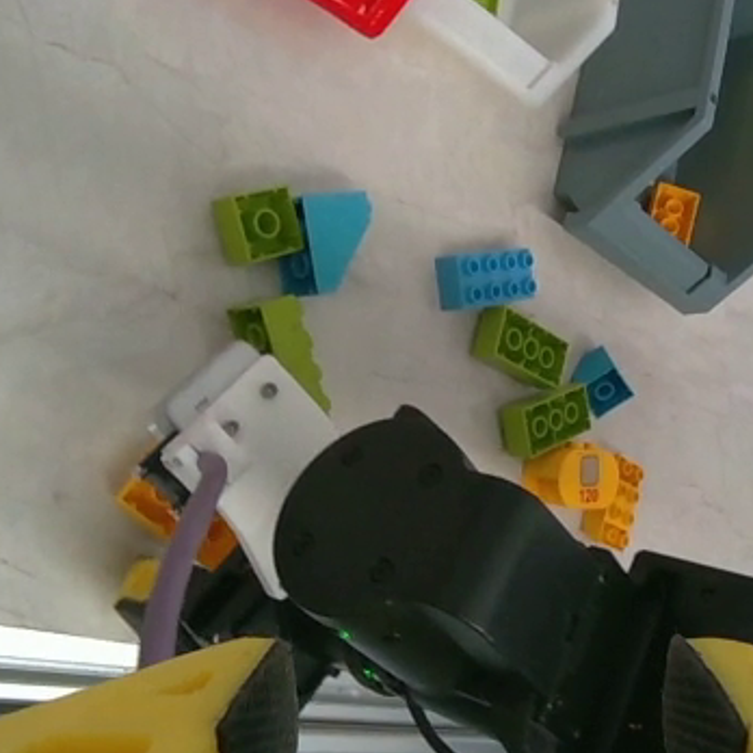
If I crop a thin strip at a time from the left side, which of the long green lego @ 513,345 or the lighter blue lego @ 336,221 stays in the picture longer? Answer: The long green lego
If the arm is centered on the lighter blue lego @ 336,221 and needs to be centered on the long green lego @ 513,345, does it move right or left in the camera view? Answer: Right
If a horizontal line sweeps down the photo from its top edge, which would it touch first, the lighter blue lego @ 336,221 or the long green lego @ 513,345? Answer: The lighter blue lego
